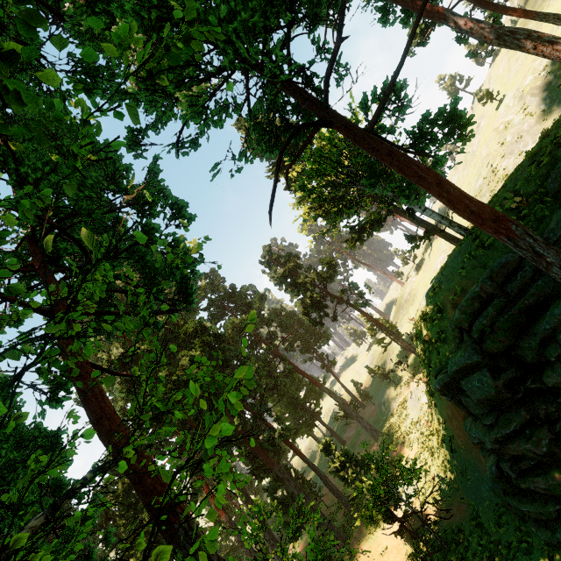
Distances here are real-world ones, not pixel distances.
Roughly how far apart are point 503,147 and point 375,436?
3492 cm

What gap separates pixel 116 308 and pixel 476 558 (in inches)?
787

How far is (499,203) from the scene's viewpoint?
38.5ft

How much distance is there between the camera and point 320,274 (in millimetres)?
34031

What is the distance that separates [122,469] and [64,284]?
2999 mm

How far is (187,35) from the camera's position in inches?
103

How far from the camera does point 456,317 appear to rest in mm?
10297

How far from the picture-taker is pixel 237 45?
585cm

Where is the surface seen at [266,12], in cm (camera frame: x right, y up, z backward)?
(-42, 818, -857)

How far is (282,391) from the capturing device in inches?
1719

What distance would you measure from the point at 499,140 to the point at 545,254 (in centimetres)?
3141

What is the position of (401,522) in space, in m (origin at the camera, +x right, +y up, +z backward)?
(7.05, -14.08, -16.30)

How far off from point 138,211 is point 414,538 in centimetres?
2284

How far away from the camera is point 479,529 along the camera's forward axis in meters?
12.7

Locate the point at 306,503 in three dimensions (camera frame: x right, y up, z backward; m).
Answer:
(2.14, -18.50, -23.27)

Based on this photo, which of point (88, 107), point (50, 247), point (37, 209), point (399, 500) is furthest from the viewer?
point (399, 500)

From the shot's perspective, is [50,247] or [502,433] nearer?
[50,247]

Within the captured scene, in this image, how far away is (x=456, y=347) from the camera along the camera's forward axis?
13.3 m

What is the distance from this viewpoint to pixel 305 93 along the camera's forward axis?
9.79 m

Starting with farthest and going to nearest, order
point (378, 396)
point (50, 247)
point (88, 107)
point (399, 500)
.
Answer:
point (378, 396), point (399, 500), point (88, 107), point (50, 247)

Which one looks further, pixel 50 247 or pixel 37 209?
pixel 37 209

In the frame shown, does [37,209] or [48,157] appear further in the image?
[48,157]

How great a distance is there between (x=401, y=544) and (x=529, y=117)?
36299mm
